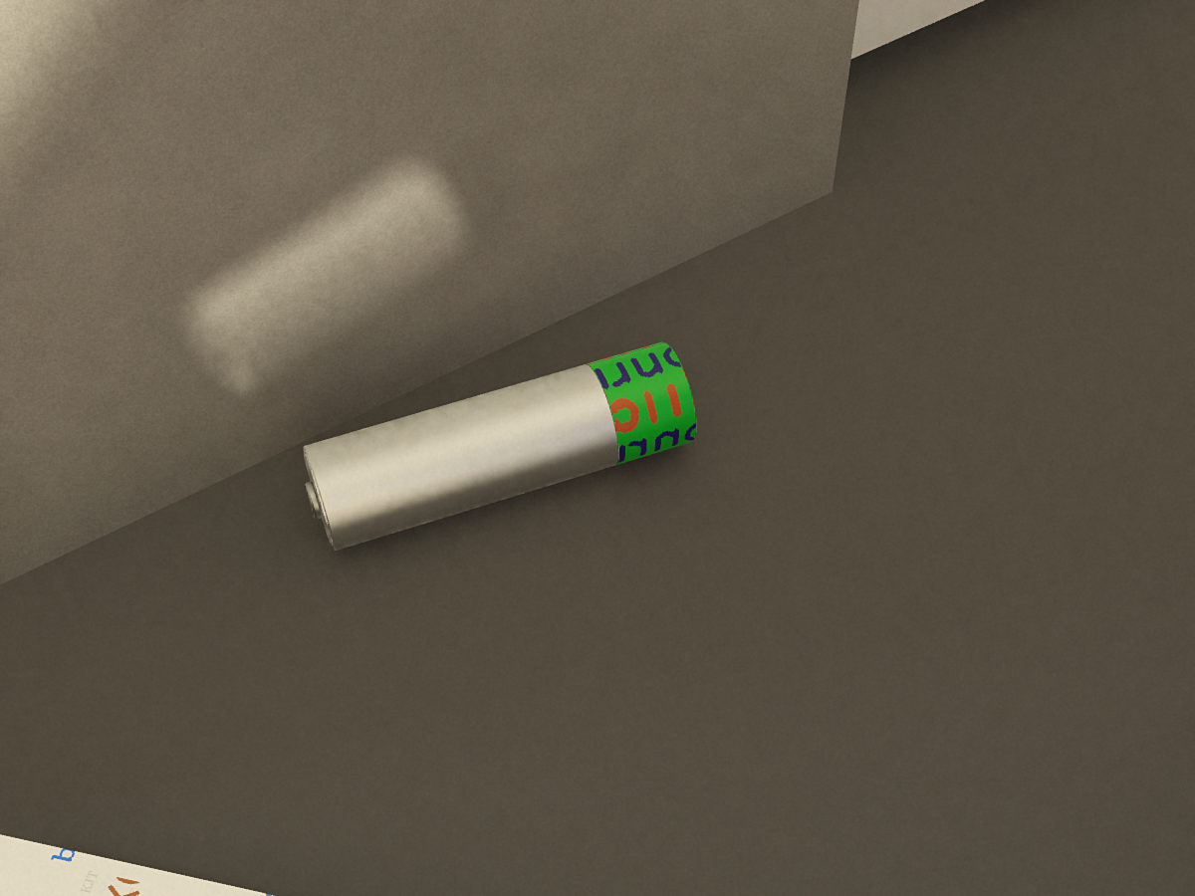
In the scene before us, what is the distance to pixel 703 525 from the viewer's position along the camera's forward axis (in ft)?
0.923

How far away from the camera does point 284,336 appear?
0.272 metres

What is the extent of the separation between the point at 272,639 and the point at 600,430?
6.4 centimetres

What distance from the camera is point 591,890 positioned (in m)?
0.241

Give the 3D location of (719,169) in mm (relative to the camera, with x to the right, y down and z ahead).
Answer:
(23, -52, 306)

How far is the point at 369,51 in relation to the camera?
240 millimetres

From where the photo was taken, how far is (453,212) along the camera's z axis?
274 mm

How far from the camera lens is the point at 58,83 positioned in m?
0.215

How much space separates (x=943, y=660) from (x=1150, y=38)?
6.67 inches

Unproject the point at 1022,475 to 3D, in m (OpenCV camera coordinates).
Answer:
(0.074, 0.005, 0.287)

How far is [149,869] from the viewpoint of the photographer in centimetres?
22.8

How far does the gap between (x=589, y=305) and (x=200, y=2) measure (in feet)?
0.366

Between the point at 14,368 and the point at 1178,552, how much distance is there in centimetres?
19.0

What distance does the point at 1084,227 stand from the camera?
0.324 m

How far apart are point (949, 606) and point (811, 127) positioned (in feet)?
0.322

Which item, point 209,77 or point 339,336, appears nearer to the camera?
point 209,77

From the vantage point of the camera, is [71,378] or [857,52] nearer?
[71,378]

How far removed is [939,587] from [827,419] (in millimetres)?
39

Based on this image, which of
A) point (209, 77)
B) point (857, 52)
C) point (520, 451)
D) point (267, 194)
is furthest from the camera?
point (857, 52)

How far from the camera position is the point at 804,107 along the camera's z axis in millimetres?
307

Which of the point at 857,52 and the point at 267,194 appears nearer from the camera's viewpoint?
the point at 267,194

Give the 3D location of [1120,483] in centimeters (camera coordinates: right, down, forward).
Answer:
(9.1, 0.6, 28.6)

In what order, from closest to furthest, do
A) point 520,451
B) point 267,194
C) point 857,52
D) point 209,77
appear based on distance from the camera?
1. point 209,77
2. point 267,194
3. point 520,451
4. point 857,52
